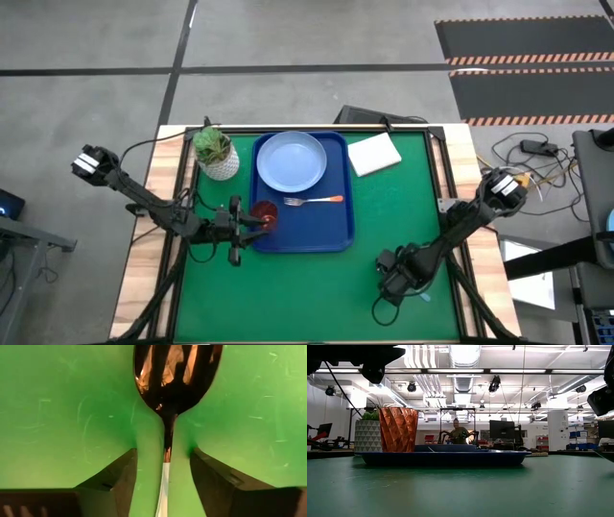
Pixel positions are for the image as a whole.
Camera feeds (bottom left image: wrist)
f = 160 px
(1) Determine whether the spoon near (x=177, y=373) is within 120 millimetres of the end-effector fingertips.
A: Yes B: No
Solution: A: Yes
